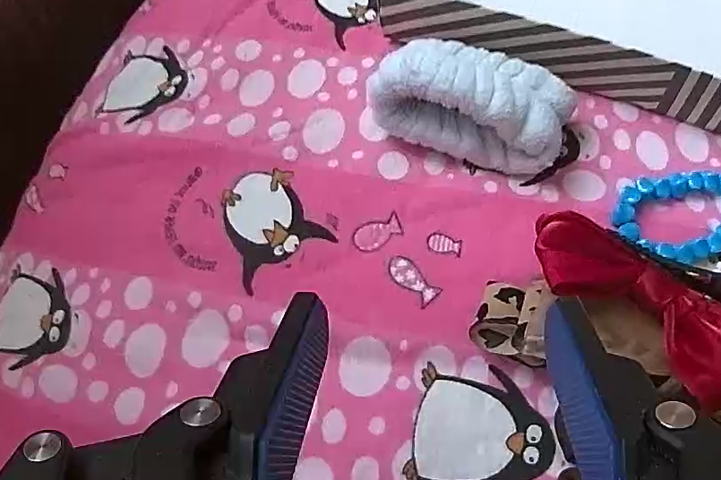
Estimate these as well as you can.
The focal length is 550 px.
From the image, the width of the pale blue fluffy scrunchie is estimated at 47mm.
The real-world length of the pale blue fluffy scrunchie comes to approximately 79mm.
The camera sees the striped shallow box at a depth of 246mm.
